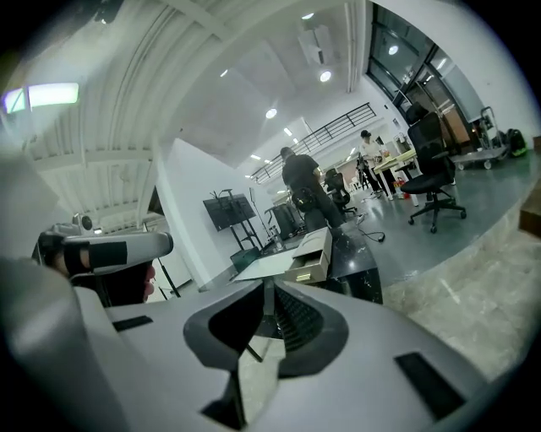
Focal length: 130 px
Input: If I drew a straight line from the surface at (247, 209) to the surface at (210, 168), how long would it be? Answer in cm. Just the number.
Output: 135.2
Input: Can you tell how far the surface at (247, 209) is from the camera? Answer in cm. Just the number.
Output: 290.6
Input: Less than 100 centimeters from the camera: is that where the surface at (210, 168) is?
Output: Nope.
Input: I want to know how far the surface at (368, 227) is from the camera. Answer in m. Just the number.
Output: 1.647
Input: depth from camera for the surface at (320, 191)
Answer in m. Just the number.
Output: 1.309
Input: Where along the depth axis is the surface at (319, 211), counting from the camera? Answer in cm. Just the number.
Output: 123.3
